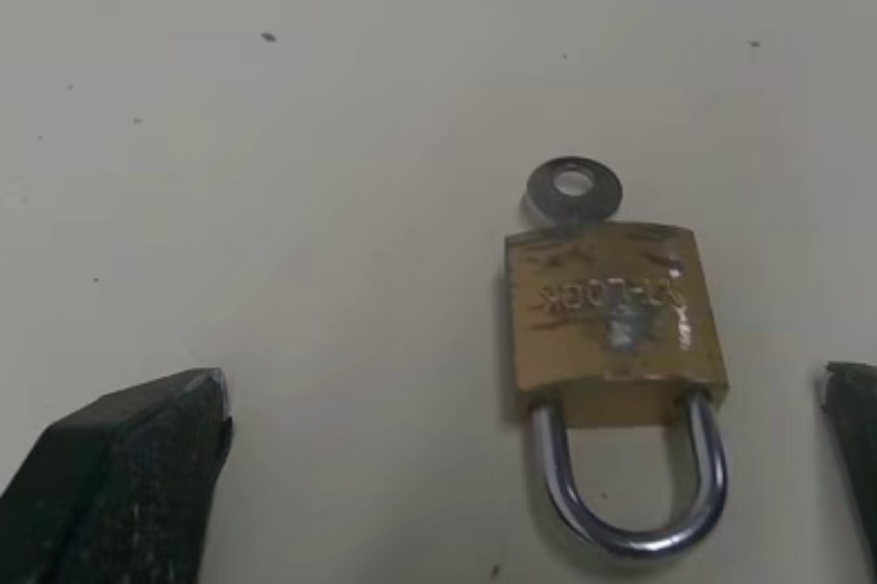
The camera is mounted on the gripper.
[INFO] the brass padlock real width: 22mm.
